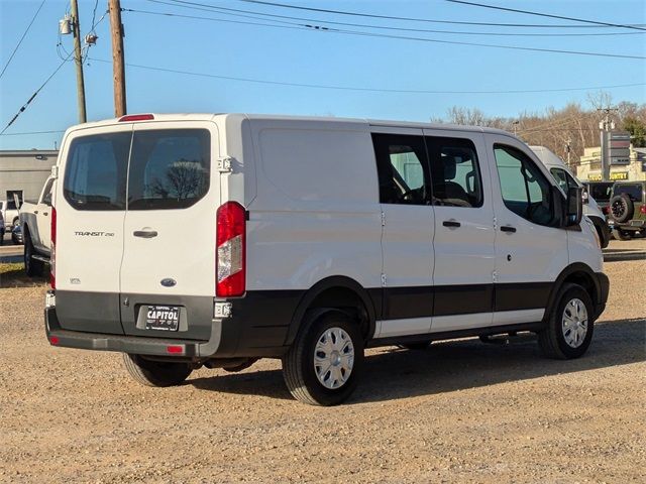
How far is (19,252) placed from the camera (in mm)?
32438

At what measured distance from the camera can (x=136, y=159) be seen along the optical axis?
7531 mm

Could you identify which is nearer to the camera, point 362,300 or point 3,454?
point 3,454

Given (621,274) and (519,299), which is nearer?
(519,299)

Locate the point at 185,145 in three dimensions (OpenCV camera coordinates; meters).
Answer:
(-1.02, -0.71, 7.28)

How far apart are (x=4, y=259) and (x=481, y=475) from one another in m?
24.4

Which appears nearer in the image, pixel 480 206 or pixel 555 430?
pixel 555 430

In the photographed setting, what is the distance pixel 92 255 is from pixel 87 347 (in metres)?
0.72

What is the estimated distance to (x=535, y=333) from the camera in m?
10.8

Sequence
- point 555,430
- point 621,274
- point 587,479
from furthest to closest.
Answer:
point 621,274 > point 555,430 > point 587,479

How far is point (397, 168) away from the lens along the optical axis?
8.35 meters

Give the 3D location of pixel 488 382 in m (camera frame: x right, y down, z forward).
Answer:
(1.47, 1.25, 8.73)

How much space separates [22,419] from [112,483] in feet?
6.87

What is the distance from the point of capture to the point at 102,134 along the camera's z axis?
25.6ft

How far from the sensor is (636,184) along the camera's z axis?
32.9 meters

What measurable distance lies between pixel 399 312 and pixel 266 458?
246 centimetres

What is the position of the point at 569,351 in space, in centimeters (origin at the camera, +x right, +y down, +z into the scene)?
(247, 110, 983)

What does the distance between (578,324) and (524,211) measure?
1384 millimetres

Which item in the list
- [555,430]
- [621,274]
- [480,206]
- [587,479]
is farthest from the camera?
[621,274]

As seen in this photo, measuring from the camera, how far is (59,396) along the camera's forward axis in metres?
8.30

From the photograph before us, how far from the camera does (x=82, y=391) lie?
851 centimetres

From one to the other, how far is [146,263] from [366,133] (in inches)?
82.7

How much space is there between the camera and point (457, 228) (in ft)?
28.4
